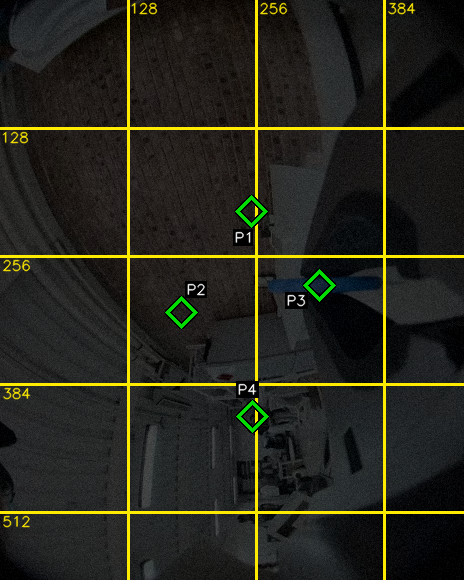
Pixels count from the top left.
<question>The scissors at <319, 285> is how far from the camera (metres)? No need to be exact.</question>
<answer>0.1 m.</answer>
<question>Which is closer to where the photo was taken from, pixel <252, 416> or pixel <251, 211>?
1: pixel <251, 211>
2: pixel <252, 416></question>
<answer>1</answer>
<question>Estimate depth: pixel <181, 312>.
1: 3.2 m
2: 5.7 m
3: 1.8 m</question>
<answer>3</answer>
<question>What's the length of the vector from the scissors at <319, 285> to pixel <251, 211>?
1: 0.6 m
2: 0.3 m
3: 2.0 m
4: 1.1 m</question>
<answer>4</answer>
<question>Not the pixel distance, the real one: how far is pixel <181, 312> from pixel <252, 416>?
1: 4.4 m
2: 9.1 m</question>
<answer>1</answer>
